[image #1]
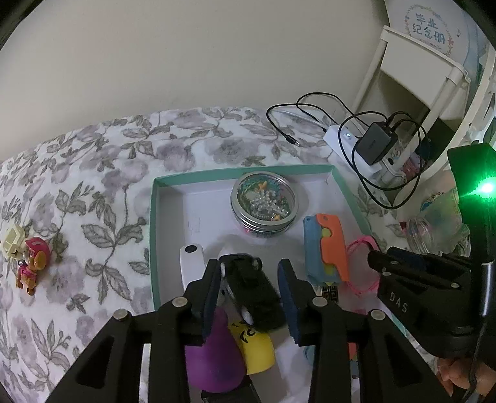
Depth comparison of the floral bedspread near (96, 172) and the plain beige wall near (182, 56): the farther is the plain beige wall.
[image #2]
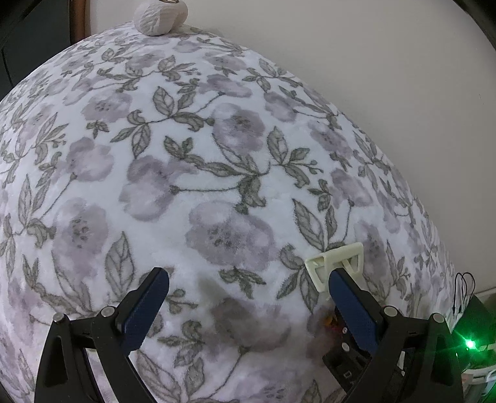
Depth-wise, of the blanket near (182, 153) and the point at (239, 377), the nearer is the point at (239, 377).
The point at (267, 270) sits 15.8 cm from the camera.
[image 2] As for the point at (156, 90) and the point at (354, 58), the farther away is the point at (354, 58).
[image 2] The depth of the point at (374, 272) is 19.0 cm.
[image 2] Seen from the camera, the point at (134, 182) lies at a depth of 15.4 cm.
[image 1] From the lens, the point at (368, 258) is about 16.7 cm away.
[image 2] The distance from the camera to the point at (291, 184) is 20.0 cm.
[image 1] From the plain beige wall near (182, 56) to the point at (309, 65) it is 25.8 cm.
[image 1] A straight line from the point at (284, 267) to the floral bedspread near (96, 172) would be 28.5 cm long.
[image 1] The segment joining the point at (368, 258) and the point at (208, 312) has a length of 16.7 cm.
